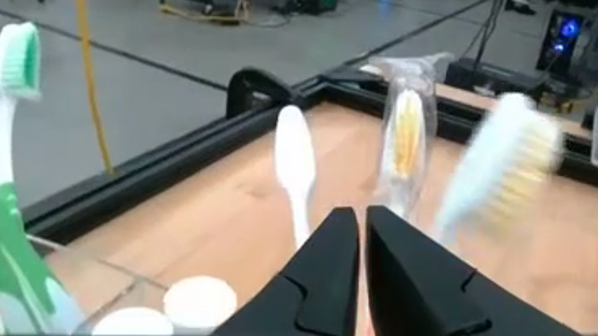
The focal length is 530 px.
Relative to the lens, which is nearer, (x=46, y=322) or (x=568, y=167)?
(x=46, y=322)

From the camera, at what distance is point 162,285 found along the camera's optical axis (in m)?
0.30

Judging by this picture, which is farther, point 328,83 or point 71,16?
point 71,16

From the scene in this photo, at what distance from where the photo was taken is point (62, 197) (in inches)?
13.24

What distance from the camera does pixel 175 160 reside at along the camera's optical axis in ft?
1.32

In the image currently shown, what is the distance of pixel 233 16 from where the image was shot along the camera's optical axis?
412.0cm

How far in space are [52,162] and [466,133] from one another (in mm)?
1858

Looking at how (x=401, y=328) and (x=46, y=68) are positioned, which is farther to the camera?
(x=46, y=68)

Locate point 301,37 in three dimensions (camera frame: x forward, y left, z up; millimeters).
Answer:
(3944, -20, 995)

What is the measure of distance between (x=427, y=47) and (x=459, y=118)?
372.8 cm

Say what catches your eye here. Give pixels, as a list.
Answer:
- narrow slit (362, 260)

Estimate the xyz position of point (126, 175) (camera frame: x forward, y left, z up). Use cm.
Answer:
(37.0, 12.1, -0.5)

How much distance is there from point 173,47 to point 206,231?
3240 millimetres

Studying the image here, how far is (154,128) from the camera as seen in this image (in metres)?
2.36

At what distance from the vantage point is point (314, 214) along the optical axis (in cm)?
38.5

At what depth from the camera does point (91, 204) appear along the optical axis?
0.34 metres

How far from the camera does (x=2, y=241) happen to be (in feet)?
0.60

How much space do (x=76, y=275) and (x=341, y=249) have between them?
261mm
